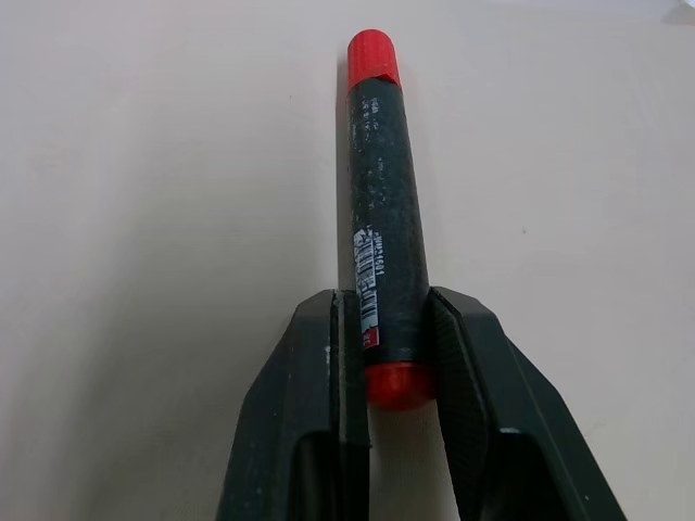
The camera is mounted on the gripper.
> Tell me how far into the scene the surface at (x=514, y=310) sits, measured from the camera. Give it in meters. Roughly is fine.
approximately 0.11 meters
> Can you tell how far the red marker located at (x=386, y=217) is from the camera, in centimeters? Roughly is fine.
approximately 10 centimeters
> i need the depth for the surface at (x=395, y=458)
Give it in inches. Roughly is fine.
approximately 3 inches
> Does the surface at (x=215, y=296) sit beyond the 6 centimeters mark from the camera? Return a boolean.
true
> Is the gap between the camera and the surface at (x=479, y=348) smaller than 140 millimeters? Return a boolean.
true
